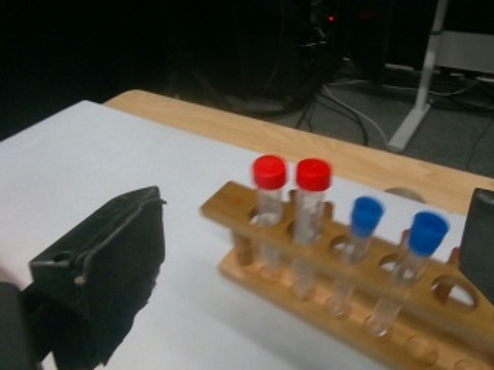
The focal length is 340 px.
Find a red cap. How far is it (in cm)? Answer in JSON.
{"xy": [269, 168], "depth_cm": 19.1}
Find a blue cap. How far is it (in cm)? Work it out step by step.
Pixel: (428, 230)
Opposite edges: (416, 253), (436, 213)
Span in pixels = √((436 − 416)² + (253 − 213)²) = 45 px
Physical span ≈ 2.2 cm
Depth = focal length × physical span ÷ span in pixels = 340 × 2.2 ÷ 45 = 16.6 cm
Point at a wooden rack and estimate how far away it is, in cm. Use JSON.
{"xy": [462, 333], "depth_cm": 16.6}
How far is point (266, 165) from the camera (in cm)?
19.2
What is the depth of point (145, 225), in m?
0.078
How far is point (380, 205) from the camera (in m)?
0.178
